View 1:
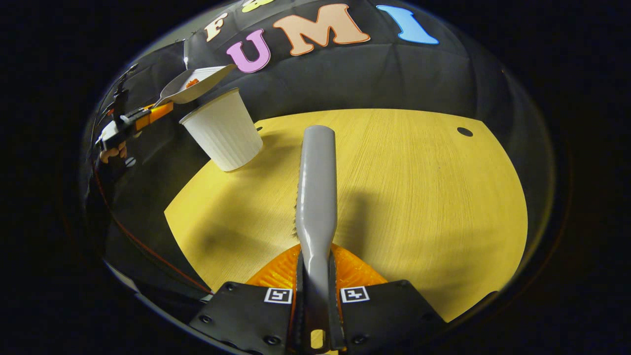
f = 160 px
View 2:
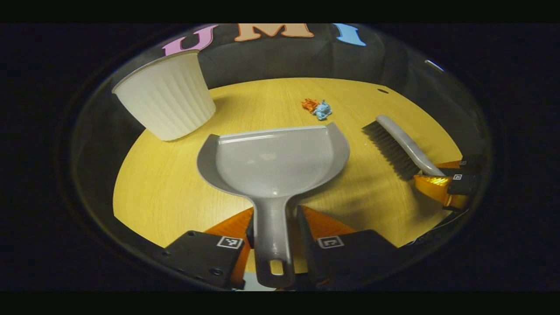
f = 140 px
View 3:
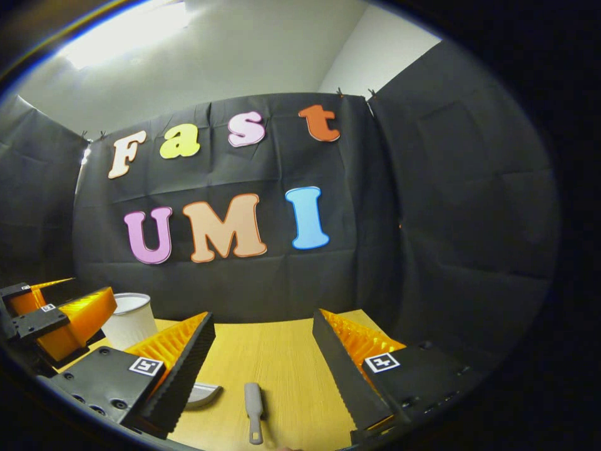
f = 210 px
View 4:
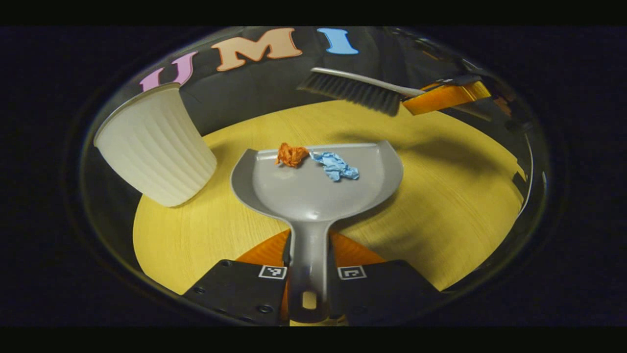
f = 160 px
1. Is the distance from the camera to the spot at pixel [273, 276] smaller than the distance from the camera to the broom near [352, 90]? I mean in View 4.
Yes.
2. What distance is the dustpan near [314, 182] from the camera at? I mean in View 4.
~20.2 centimeters.
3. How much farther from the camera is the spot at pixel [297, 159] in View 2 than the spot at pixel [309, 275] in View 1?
9.5 centimeters.
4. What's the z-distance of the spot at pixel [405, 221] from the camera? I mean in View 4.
~15.3 centimeters.
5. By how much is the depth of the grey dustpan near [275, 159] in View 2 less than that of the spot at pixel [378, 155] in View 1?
7.8 centimeters.
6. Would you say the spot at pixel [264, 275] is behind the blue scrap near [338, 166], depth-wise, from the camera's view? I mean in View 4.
No.
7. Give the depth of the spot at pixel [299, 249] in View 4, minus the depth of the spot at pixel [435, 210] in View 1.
-5.4 centimeters.
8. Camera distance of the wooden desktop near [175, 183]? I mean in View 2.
~18.2 centimeters.
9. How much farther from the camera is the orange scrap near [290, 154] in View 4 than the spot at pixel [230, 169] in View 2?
3.0 centimeters.
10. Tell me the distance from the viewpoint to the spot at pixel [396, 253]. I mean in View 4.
~12.8 centimeters.
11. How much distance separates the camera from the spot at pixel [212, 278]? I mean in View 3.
~71.2 centimeters.
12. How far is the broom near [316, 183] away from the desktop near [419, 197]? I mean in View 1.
~15.9 centimeters.
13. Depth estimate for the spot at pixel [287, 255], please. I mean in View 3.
~75.7 centimeters.
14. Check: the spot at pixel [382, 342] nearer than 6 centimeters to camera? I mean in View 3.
No.
